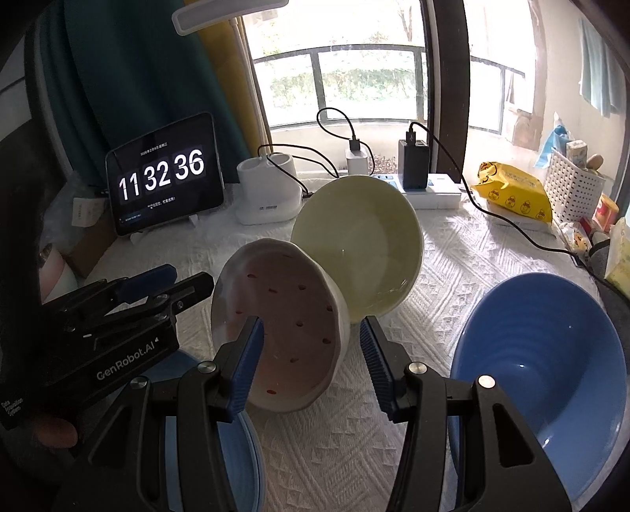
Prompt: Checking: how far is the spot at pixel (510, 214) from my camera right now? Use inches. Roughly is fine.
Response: 10 in.

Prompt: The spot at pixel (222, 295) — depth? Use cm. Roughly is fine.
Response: 19 cm or so.

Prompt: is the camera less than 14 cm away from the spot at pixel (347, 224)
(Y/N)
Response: N

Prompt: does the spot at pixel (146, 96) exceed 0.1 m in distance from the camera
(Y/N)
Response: Y

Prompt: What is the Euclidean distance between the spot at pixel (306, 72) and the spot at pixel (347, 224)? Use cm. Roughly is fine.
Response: My estimate is 178 cm.

